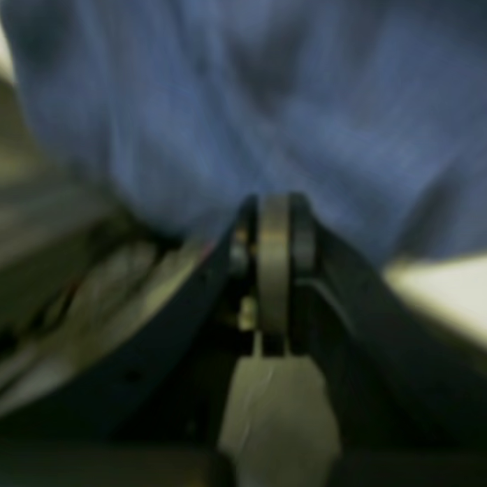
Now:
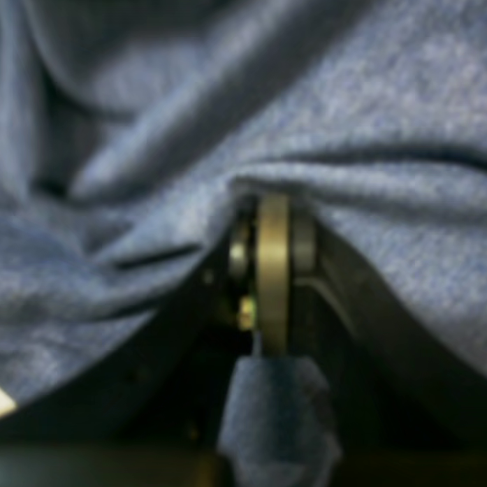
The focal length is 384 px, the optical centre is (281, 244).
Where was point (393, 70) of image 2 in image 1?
out of view
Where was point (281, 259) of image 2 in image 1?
moved
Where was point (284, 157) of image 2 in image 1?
moved
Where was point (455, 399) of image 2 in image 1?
on the gripper
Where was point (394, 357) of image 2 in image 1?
on the gripper
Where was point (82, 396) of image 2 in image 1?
on the gripper
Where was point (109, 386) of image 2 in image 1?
on the gripper
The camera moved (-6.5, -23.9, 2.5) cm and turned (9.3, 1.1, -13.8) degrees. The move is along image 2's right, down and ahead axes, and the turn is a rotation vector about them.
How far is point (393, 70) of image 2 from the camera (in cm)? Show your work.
Same point in image 1: out of view, so can't triangulate
Estimated depth ≈ 10.2 cm
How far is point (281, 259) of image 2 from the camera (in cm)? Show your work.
Same point in image 1: it moved, so can't triangulate
Estimated depth ≈ 9.0 cm
